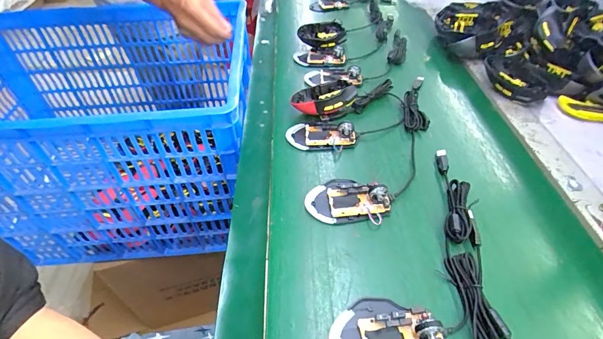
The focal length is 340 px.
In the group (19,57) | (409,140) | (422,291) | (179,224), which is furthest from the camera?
(19,57)

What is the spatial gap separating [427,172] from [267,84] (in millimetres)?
346

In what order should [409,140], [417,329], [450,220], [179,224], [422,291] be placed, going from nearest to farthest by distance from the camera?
[417,329] < [422,291] < [450,220] < [409,140] < [179,224]

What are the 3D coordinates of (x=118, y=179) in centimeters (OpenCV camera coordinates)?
(-32.9, 1.8, 60.3)

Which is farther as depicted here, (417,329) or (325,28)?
(325,28)

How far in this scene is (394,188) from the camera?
0.470 m

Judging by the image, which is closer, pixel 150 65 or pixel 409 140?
pixel 409 140

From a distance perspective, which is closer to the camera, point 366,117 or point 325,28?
point 366,117

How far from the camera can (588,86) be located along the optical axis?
1.831 feet

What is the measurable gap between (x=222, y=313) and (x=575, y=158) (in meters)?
0.541

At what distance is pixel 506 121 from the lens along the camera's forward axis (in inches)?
22.17

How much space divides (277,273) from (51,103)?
0.914 meters

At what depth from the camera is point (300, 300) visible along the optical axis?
0.370m

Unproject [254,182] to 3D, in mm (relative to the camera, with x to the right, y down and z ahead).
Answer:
(-68, 19, 486)

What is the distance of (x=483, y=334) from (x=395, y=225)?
14.7cm

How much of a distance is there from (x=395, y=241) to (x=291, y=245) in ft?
0.428

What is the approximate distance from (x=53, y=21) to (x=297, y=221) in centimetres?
80.9

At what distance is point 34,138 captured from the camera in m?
0.521

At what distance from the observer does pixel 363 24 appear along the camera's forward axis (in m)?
0.830

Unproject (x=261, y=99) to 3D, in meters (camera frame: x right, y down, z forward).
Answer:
(-0.075, -0.132, 0.632)

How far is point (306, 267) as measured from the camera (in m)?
0.396

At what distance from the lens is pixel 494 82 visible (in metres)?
0.603

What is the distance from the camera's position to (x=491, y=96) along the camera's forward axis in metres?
0.606
